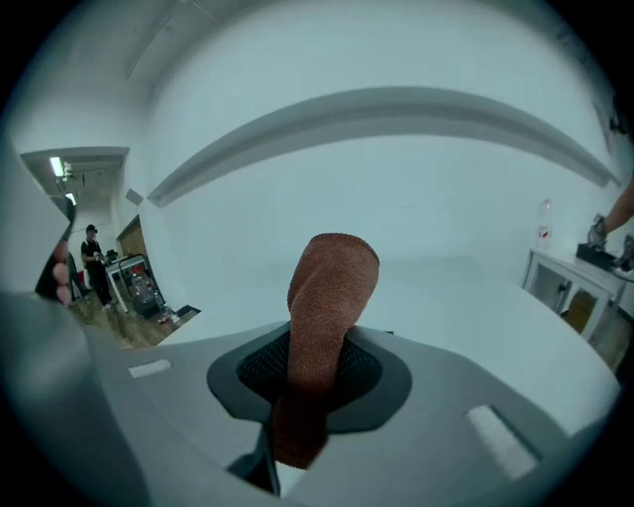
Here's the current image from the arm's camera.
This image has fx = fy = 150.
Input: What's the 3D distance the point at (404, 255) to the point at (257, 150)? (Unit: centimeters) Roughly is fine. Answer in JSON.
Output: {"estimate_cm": 94}
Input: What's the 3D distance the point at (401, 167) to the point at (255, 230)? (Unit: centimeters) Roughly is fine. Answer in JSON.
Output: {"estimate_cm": 82}
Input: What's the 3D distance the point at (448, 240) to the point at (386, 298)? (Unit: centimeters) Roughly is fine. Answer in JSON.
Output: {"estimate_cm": 48}
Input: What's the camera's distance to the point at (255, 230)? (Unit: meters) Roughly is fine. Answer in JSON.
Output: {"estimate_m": 0.84}
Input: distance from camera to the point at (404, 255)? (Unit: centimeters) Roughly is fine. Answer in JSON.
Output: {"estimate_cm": 64}
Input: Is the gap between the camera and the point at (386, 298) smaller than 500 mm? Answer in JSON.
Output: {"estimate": true}
